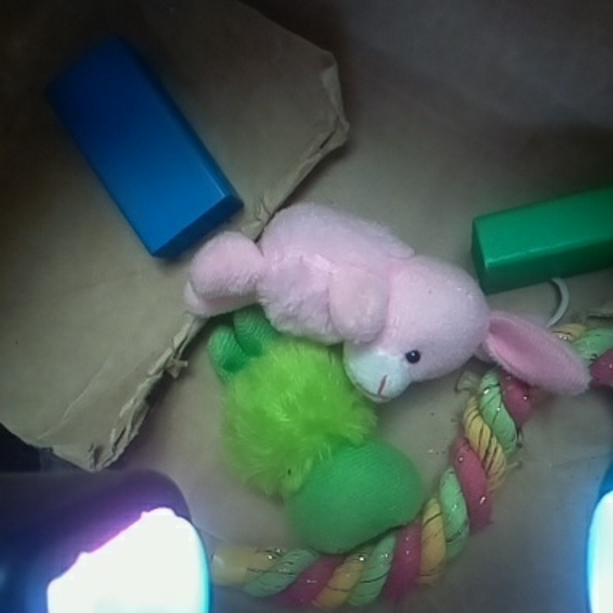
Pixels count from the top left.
> Approaching the pink plush ear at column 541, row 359 to sweep it apart from the pink plush bunny: come at it from the left or right, in camera terms?
a. right
b. left
b
> From this camera angle, which side of the pink plush bunny should you search to find the green block at column 608, row 226: left or right?
a. left
b. right
b
> Swinging the camera to the left, is the pink plush ear lost from view earlier or later than the middle of the current shot?
a. earlier
b. later
a
> After flipping this image so left swaps with right, is the green block at column 608, row 226 on the left or right?
a. left
b. right
a
